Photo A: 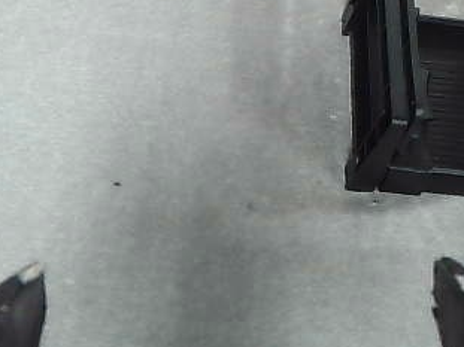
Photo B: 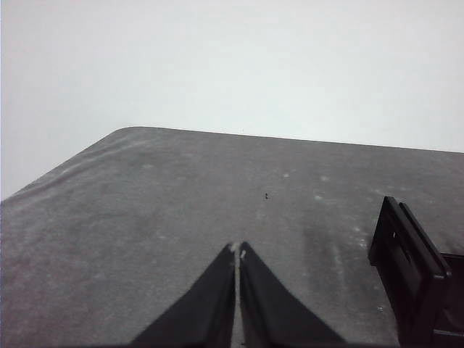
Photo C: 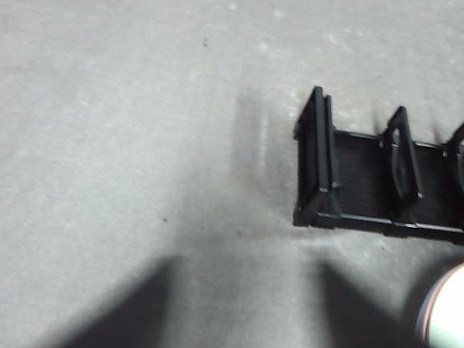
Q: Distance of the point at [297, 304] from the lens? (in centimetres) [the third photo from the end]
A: approximately 35.1 cm
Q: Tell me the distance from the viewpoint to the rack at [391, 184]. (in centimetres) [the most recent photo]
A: approximately 39.0 cm
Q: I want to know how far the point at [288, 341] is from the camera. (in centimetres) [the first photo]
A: approximately 34.4 cm
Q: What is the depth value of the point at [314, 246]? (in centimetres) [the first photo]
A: approximately 36.5 cm
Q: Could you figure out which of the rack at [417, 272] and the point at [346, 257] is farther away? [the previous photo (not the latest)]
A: the point at [346, 257]
